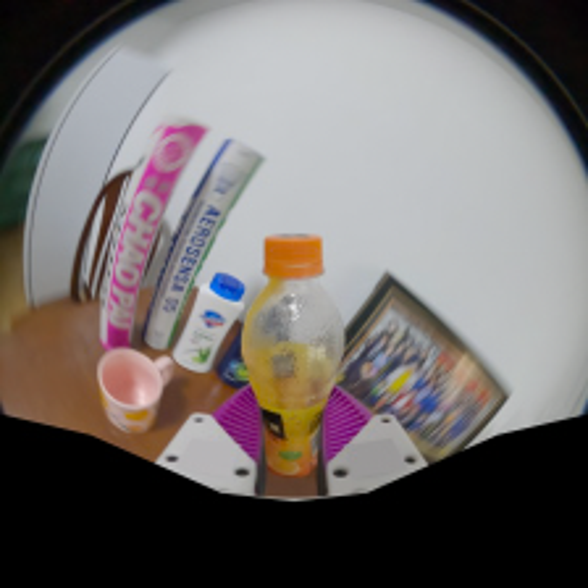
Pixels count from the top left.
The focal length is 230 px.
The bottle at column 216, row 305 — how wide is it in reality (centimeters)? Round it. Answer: approximately 7 centimeters
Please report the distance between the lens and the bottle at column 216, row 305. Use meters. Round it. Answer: approximately 0.35 meters
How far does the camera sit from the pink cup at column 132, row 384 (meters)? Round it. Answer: approximately 0.26 meters
